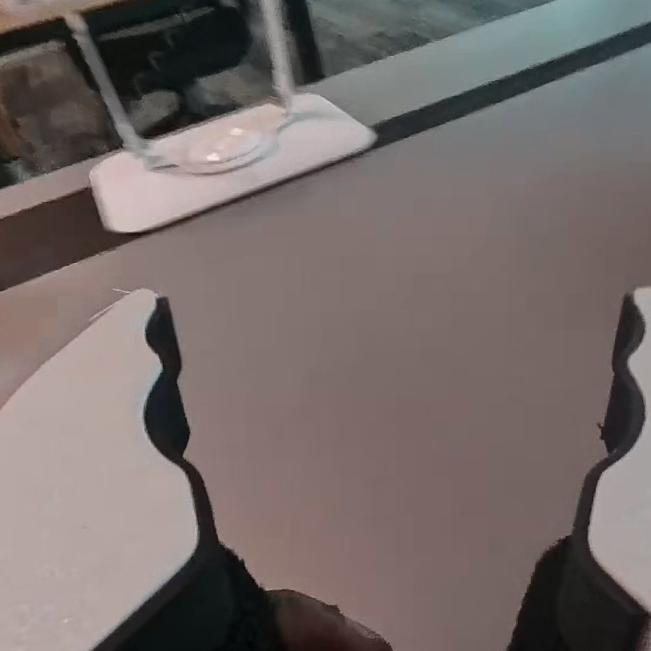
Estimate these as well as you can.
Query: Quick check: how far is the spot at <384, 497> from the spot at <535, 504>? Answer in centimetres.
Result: approx. 6.3 centimetres
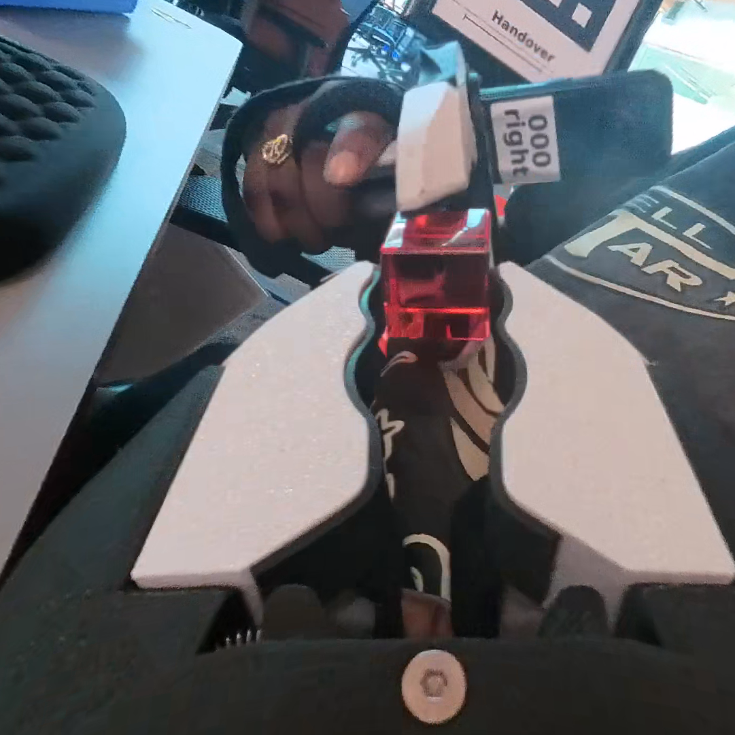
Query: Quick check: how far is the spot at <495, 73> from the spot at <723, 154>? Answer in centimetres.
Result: approx. 37.1 centimetres
